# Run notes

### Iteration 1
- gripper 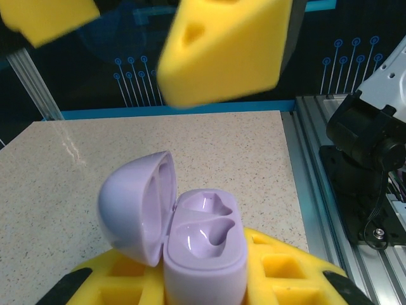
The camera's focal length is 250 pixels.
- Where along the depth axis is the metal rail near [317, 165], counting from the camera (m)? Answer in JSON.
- {"answer_m": 0.442}
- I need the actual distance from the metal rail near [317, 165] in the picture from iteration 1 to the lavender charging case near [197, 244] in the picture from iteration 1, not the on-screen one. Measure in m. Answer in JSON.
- {"answer_m": 0.432}

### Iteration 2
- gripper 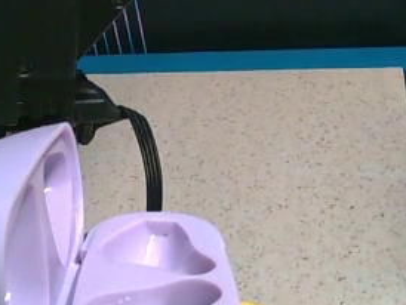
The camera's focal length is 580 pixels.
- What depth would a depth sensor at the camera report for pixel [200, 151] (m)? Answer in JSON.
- {"answer_m": 0.571}
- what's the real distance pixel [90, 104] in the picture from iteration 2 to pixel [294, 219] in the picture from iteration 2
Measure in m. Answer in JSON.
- {"answer_m": 0.295}
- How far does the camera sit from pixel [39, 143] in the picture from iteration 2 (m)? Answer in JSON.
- {"answer_m": 0.071}
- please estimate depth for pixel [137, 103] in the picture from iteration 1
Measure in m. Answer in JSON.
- {"answer_m": 0.722}
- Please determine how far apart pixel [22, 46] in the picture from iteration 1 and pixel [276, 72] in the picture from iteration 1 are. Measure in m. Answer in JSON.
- {"answer_m": 0.101}
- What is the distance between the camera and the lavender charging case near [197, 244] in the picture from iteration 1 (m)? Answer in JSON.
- {"answer_m": 0.062}
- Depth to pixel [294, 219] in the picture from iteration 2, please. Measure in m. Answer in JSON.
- {"answer_m": 0.480}
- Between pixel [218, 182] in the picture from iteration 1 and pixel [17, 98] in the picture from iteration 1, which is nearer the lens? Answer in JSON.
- {"answer": "pixel [218, 182] in the picture from iteration 1"}
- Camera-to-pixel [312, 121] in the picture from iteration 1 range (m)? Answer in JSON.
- {"answer_m": 0.544}
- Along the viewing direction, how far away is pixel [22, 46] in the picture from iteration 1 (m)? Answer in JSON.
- {"answer_m": 0.099}
